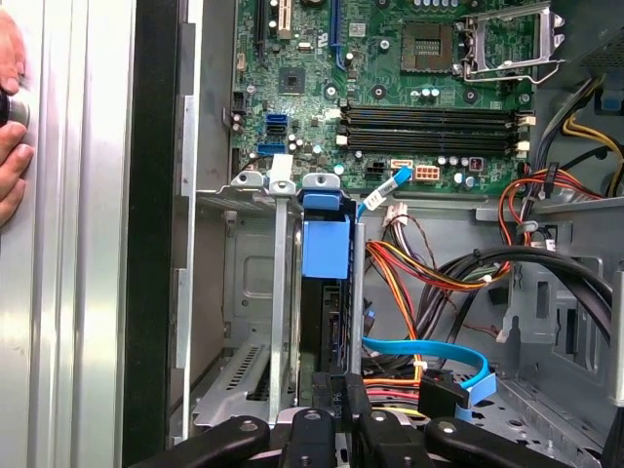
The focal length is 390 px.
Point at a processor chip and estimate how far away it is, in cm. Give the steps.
Pixel: (427, 41)
Opposite edges: (402, 48), (451, 48)
Apparent size = 451 - 402 = 49 px
True size ~ 4.0 cm
Distance from the camera = focal length * true size / apparent size = 390 * 4.0 / 49 = 31.8 cm
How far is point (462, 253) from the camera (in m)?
0.326
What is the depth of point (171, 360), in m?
0.167
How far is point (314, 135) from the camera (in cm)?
31.6
